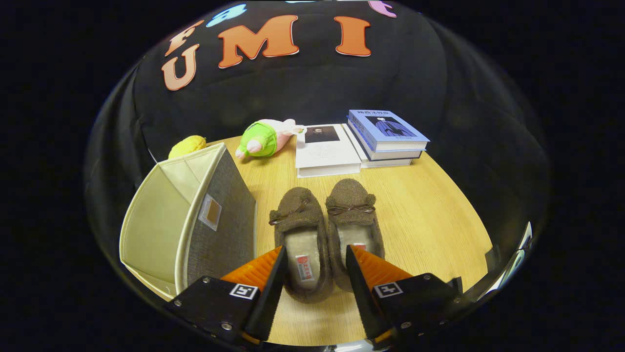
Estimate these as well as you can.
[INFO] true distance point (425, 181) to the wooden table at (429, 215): 12.7 centimetres
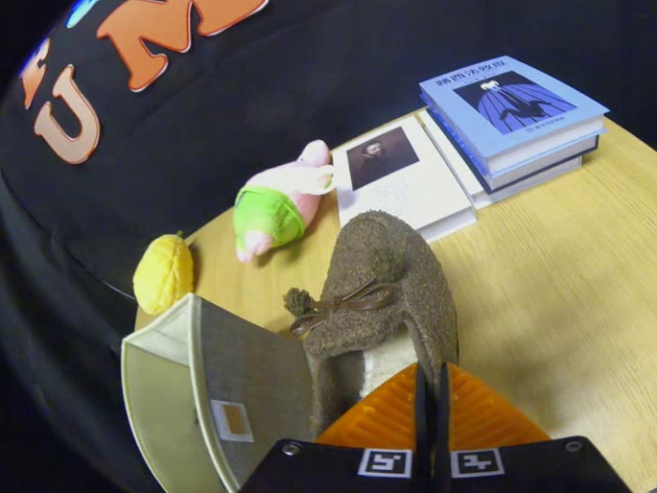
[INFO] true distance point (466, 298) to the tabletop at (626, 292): 16.6 centimetres
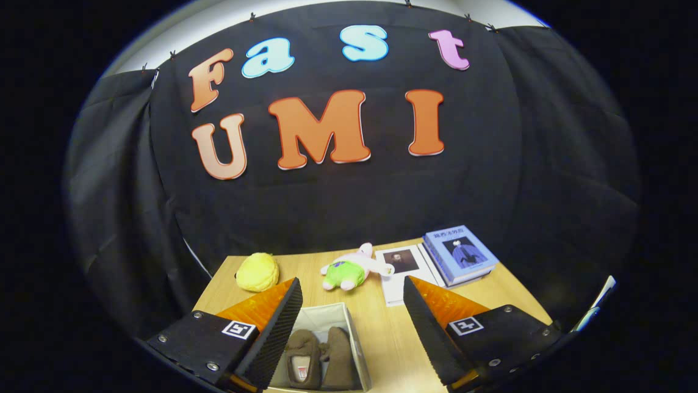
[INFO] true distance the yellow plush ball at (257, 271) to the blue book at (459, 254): 63.6 centimetres
